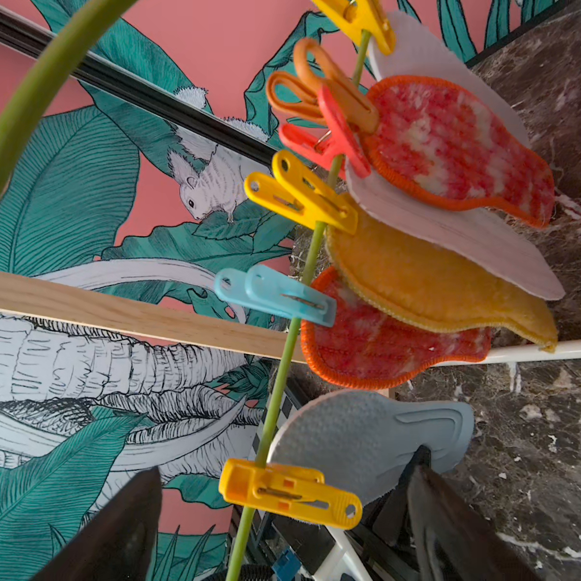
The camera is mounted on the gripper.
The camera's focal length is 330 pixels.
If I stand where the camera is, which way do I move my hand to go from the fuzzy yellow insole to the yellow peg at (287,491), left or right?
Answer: left
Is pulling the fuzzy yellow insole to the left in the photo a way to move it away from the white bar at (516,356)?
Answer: yes
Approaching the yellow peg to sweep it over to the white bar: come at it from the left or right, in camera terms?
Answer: left
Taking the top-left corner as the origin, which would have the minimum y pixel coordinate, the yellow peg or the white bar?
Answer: the white bar
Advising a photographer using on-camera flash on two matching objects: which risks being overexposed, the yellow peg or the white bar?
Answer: the yellow peg
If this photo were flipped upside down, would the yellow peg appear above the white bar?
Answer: yes
